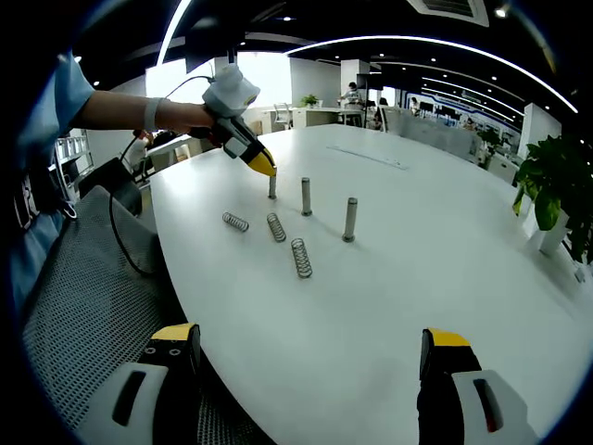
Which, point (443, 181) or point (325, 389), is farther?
point (443, 181)

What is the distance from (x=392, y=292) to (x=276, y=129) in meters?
4.474

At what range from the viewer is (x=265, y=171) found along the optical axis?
0.301 metres

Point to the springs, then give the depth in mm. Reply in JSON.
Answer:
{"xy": [276, 227], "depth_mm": 266}

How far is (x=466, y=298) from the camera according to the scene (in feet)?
0.539

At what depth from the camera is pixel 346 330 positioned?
0.158 m

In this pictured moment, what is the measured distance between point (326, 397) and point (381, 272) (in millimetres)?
144

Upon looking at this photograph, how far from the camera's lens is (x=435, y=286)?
18.5 cm

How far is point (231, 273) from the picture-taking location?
214 mm

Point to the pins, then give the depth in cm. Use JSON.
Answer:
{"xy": [306, 196], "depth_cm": 28.5}

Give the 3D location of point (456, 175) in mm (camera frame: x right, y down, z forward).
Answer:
(486, -193, 469)

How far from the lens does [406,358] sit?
0.424 ft

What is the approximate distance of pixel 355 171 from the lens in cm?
44.3

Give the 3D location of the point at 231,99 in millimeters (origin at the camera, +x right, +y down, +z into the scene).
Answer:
(-103, -193, 215)

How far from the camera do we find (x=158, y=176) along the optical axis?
549 mm

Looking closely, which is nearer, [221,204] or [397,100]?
[221,204]

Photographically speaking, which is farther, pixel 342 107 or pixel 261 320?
pixel 342 107

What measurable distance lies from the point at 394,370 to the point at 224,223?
0.291 m

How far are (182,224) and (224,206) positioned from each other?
8.6cm
